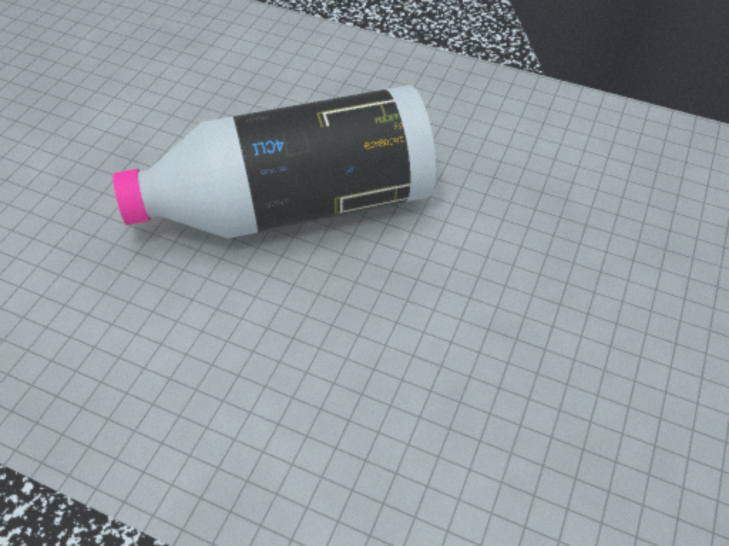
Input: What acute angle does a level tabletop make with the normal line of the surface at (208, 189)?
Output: approximately 32°
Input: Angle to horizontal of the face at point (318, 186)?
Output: approximately 69°
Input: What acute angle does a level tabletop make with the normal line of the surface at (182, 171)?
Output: approximately 51°
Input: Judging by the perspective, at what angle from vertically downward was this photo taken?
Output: approximately 36°
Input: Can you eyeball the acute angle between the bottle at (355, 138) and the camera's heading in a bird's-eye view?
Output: approximately 75°
